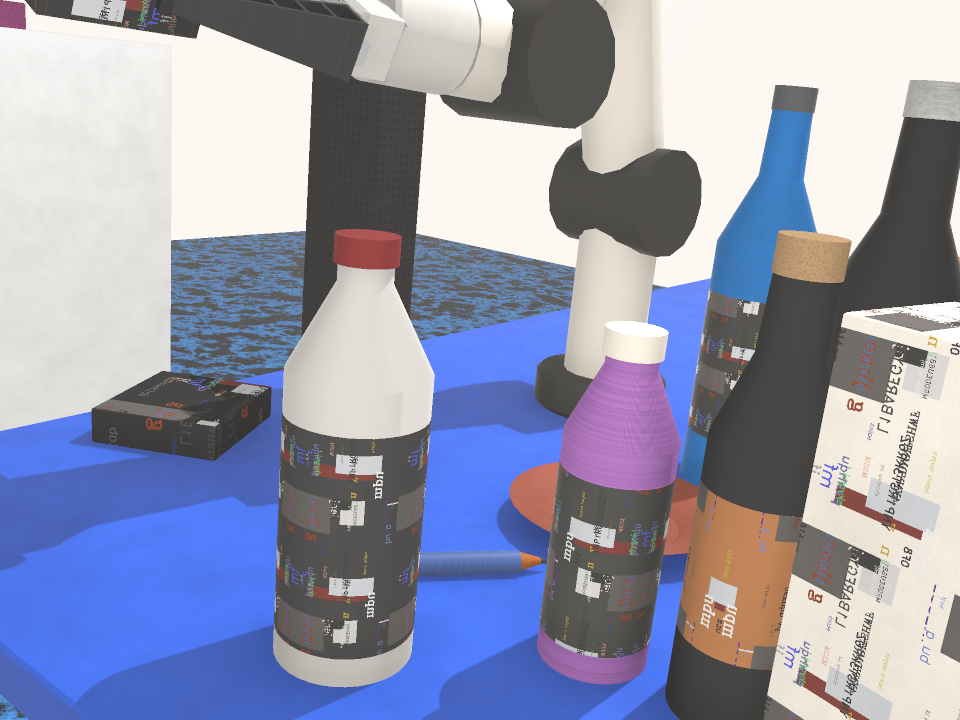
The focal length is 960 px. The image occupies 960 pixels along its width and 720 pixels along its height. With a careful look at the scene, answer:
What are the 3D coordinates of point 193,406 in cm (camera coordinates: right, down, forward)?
(-21.8, 3.5, 72.8)

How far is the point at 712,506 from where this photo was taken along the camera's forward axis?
42.6cm

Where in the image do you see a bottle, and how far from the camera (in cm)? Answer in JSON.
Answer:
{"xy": [352, 476], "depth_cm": 42.4}

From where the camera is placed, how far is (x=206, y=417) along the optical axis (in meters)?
0.71

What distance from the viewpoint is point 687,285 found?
159.0cm

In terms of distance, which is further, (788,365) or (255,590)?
(255,590)

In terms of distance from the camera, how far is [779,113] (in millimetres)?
679

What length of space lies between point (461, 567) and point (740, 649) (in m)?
0.19

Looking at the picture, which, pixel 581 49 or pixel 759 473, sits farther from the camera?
pixel 581 49

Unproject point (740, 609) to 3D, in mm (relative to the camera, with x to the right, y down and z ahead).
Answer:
(115, 110, 423)

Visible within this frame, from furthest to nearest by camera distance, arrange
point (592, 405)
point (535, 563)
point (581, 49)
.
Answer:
point (581, 49), point (535, 563), point (592, 405)

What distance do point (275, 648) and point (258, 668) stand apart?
13mm

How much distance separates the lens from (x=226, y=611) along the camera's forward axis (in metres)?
0.51

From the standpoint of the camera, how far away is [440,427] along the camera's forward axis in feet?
2.67

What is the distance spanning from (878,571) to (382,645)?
234 millimetres

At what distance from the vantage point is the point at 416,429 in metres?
0.43

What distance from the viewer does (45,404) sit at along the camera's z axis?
1.75 meters

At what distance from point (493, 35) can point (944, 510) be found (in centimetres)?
45.1
